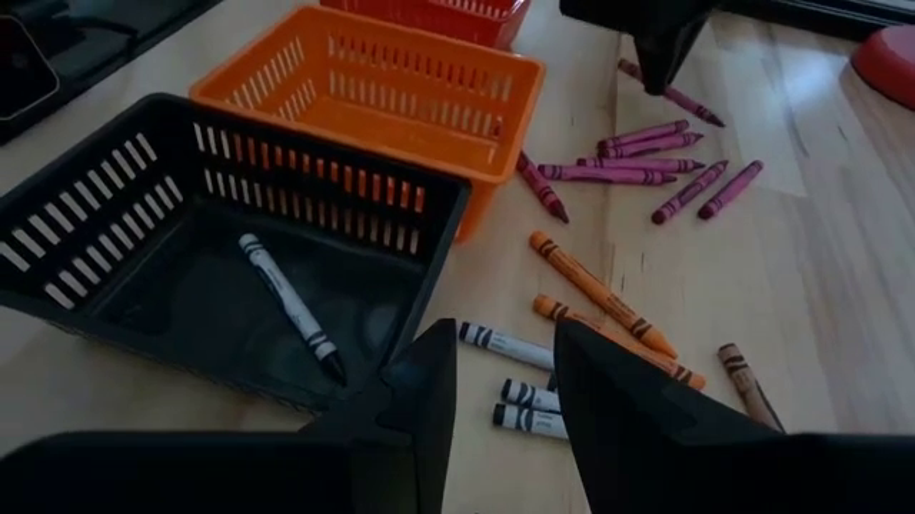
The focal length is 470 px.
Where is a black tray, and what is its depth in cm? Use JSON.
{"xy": [189, 176], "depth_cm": 22.8}
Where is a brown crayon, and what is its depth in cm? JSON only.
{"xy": [548, 249], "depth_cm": 24.5}
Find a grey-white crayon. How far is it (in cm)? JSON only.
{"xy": [475, 334], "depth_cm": 20.7}
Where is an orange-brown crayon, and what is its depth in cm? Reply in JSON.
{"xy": [551, 309], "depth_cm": 22.1}
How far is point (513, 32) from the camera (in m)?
0.363
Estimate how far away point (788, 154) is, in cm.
34.2
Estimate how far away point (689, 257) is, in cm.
26.2
